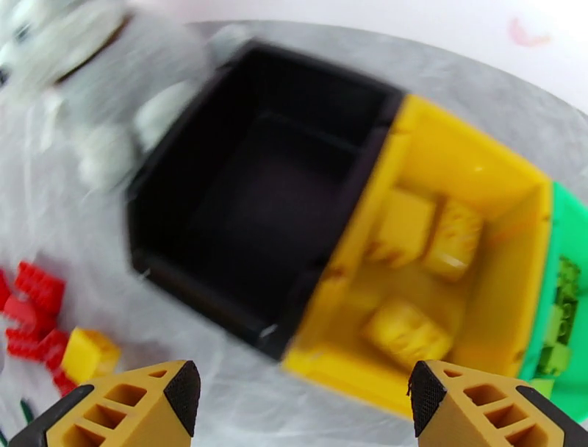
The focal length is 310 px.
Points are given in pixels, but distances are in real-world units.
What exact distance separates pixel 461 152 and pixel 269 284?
0.16 m

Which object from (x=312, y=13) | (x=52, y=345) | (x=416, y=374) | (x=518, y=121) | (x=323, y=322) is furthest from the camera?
(x=312, y=13)

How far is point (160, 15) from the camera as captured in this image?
0.18 metres

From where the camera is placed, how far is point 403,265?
216 mm

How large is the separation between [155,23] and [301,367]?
10.07 inches

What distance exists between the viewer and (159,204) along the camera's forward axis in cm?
17.9

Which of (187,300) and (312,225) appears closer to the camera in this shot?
(187,300)

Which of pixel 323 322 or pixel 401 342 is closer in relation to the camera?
pixel 323 322

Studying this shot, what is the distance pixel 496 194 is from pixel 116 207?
31.0cm

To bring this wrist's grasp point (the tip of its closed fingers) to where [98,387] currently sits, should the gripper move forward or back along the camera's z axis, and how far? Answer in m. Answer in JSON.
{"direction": "back", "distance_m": 0.029}

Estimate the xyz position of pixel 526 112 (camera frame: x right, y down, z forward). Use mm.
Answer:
(269, -135, 272)

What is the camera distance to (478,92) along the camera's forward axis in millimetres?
277

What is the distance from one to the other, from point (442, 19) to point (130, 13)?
0.31 m

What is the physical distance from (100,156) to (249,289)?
0.518ft

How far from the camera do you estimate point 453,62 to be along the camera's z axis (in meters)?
0.29

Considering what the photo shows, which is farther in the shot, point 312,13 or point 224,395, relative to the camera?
point 312,13

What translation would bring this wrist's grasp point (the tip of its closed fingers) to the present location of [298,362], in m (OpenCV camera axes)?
(-0.004, 0.026, 0.070)

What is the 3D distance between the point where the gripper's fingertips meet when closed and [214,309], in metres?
0.10

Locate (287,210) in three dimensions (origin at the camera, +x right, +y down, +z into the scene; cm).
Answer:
(-1.0, -1.1, 23.1)

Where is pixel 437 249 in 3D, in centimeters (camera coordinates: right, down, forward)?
(9.6, 1.7, 20.3)

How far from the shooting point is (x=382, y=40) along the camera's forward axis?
0.977 ft

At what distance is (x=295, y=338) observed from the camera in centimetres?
15.1

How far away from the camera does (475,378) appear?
6.9 cm

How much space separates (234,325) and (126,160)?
0.530 ft

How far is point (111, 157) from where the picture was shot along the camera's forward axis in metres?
0.21

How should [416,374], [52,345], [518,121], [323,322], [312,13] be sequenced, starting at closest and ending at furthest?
1. [416,374]
2. [323,322]
3. [52,345]
4. [518,121]
5. [312,13]

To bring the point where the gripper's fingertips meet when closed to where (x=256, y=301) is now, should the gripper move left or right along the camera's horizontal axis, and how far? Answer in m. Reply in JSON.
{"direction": "left", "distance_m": 0.033}
